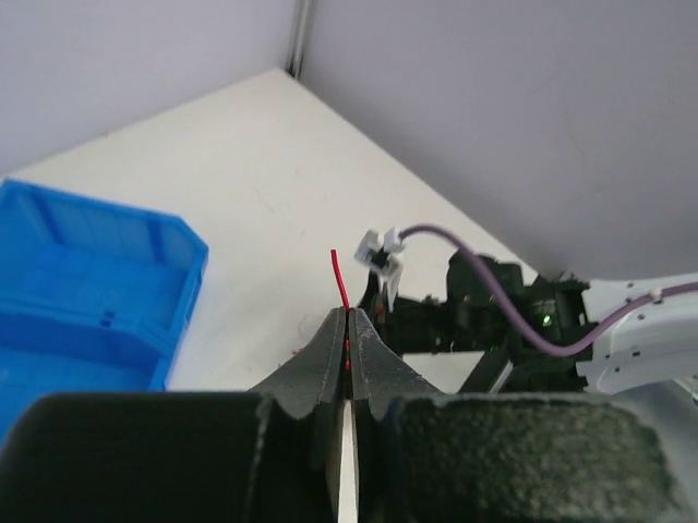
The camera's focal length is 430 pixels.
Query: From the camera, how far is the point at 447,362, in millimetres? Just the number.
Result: 650
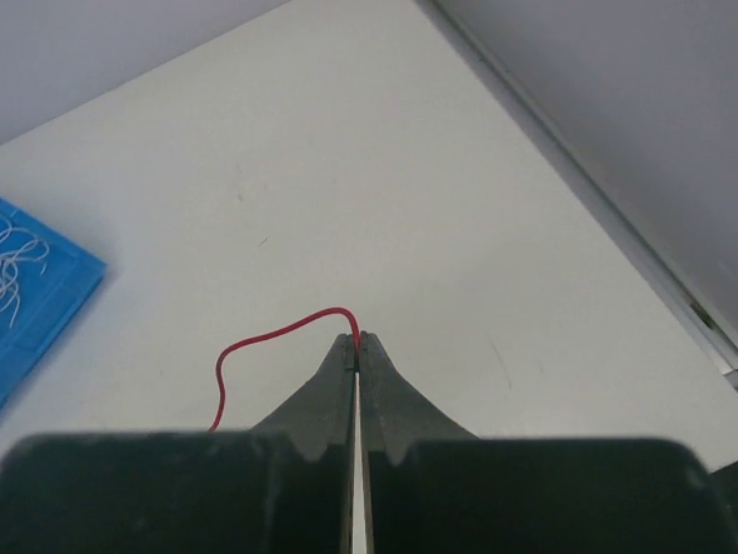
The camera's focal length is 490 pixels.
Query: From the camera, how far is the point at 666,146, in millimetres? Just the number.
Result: 394
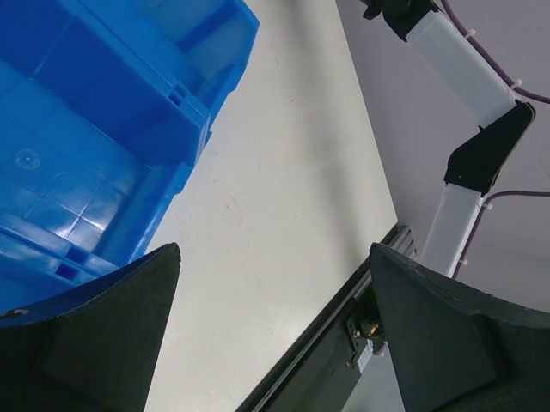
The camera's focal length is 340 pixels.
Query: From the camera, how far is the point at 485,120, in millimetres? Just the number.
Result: 465
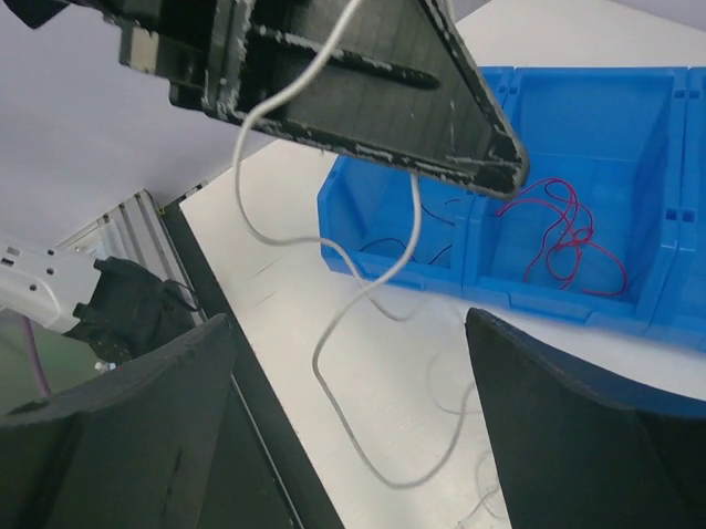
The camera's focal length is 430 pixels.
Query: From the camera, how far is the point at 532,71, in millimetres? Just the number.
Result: 441
